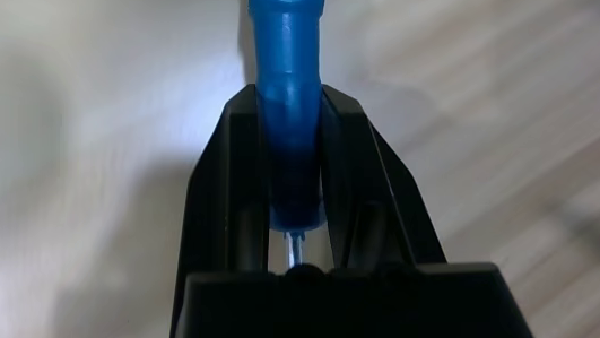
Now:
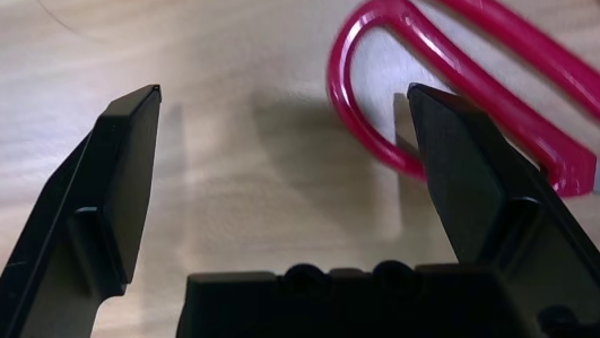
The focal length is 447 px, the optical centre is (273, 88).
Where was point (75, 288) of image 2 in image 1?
on the gripper
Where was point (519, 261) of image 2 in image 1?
on the gripper
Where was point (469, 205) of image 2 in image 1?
on the gripper
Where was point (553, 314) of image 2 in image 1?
on the gripper
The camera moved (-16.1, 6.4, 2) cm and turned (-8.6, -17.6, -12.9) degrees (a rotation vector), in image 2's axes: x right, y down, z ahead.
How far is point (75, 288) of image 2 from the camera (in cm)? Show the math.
Match in image 1: it moves with the camera, so can't triangulate
Depth by eye ≈ 7.7 cm
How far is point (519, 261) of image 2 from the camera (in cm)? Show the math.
Match in image 1: it moves with the camera, so can't triangulate
Depth by eye ≈ 8.5 cm
